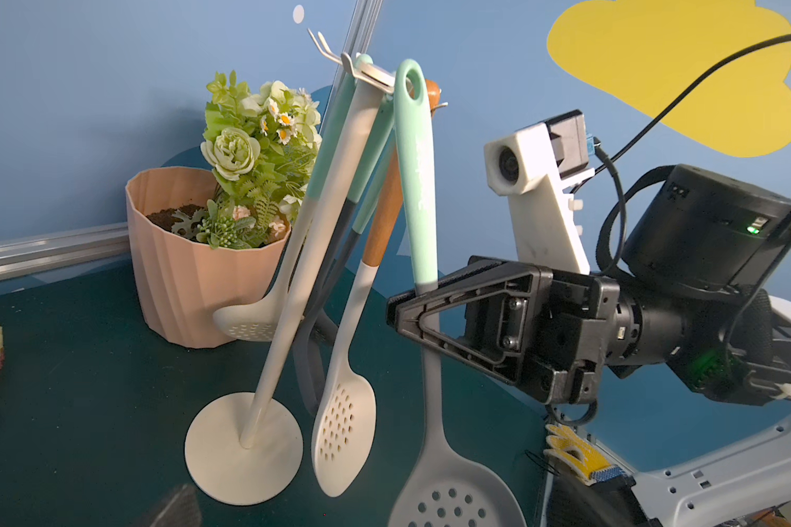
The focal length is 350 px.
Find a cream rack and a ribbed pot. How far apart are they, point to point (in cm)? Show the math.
Cream rack: pixel (242, 450), depth ≈ 41.9 cm
Ribbed pot: pixel (183, 284), depth ≈ 41.8 cm
Gap across the image ≈ 19.7 cm
Depth gap = 41.9 - 41.8 = 0.1 cm
Straight-line distance = √(gap across the image² + depth gap²) = √(19.7² + 0.1²) = 19.7 cm
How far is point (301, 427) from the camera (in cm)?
47.8
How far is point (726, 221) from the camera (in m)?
0.195
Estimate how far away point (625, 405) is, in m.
0.679
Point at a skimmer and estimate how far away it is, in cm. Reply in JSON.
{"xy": [451, 524], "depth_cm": 23.8}
